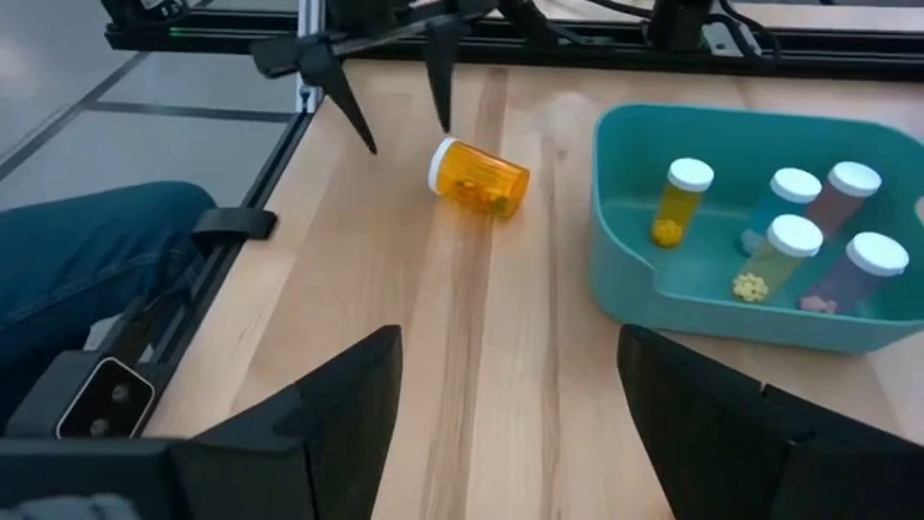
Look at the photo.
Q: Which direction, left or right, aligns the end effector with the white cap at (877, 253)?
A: Right
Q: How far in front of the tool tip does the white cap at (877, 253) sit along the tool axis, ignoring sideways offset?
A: 0.140 metres
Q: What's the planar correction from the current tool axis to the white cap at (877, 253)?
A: Right by 0.212 metres, down by 0.028 metres
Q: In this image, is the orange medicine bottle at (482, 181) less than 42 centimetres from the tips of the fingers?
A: Yes
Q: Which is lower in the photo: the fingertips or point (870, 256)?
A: The fingertips
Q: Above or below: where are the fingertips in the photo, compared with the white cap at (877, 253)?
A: Below
